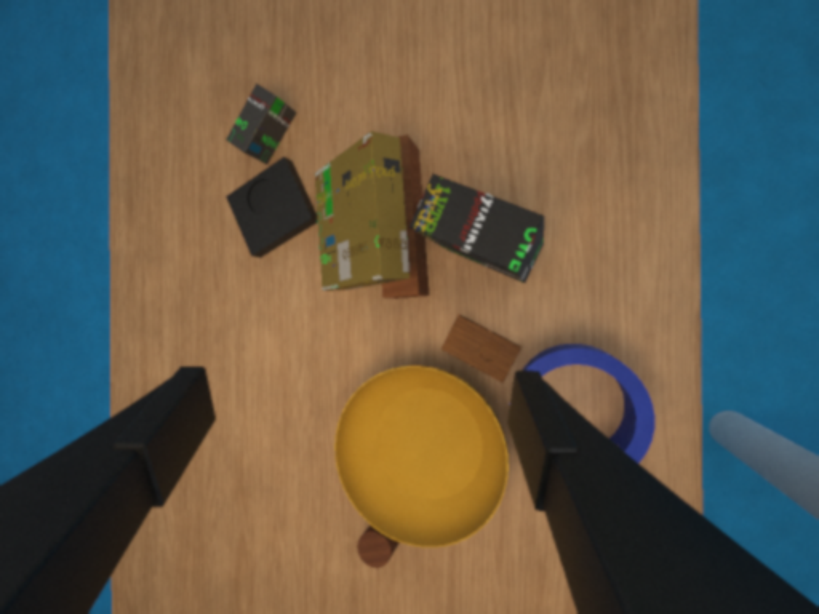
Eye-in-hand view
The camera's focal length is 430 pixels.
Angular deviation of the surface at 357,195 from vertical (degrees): 53
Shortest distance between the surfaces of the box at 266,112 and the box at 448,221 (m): 0.205
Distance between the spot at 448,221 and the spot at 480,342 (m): 0.140
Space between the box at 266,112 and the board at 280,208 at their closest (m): 0.012
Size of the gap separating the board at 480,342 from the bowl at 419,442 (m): 0.019
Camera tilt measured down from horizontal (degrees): 73
